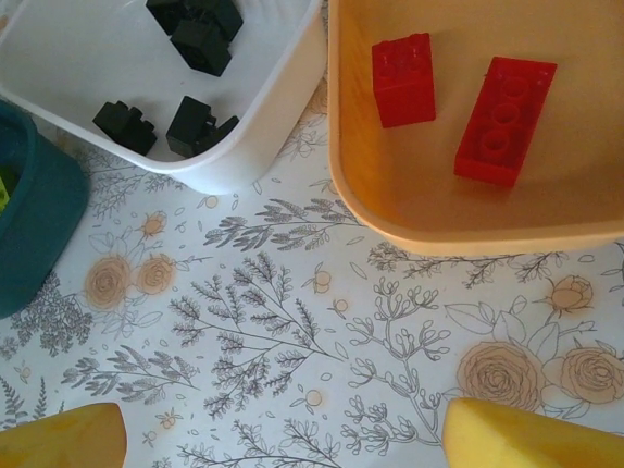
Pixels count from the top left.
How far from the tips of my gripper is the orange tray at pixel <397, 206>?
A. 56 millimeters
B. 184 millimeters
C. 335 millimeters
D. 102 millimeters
B
